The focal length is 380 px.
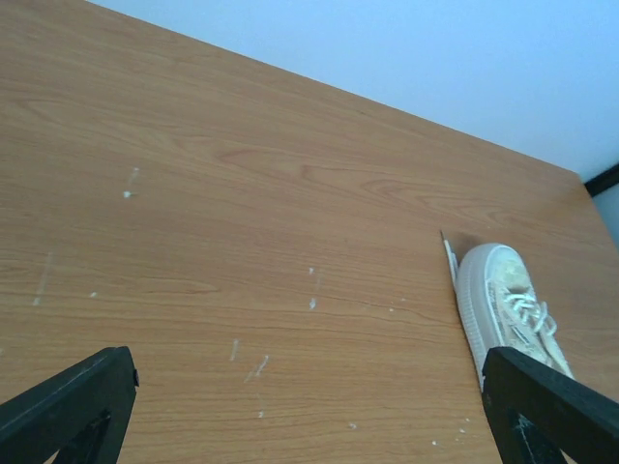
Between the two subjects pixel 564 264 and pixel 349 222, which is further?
pixel 564 264

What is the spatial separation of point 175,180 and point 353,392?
28.7cm

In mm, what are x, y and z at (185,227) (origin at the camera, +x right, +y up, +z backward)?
(-123, 6, -385)

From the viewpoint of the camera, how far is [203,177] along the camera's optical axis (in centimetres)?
42.5

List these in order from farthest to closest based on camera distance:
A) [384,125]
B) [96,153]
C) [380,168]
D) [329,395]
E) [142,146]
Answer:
[384,125] → [380,168] → [142,146] → [96,153] → [329,395]

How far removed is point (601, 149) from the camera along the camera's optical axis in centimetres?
78.2

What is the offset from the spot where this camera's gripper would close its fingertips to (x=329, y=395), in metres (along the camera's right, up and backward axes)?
(0.022, -0.120, -0.264)

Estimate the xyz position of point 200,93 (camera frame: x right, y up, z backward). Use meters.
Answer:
(-0.137, 0.183, -0.490)

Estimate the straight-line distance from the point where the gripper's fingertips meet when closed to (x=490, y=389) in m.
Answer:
0.04

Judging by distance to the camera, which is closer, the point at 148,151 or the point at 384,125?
the point at 148,151

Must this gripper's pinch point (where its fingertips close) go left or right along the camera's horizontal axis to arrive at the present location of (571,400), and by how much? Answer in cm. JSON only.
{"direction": "right", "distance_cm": 4.6}

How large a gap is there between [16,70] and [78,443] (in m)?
0.46

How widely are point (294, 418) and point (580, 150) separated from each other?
31.96 inches

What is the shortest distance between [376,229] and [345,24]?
0.30 m

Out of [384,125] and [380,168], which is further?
[384,125]

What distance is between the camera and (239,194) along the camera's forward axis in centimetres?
43.3

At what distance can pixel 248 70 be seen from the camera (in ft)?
1.81

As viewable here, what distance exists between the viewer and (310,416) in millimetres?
343

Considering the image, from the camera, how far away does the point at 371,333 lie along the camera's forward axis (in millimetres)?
414

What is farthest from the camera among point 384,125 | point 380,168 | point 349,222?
point 384,125

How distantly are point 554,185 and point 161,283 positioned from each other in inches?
31.13

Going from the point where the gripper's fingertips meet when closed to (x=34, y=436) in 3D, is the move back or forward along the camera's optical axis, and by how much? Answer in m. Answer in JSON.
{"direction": "back", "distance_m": 0.033}

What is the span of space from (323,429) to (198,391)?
11.8 centimetres

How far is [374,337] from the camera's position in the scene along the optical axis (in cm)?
41.2

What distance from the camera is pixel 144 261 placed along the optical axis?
0.35 metres

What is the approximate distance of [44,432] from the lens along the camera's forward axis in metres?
0.06

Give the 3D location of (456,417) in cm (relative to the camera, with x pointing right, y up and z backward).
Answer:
(16.2, -19.8, -40.5)
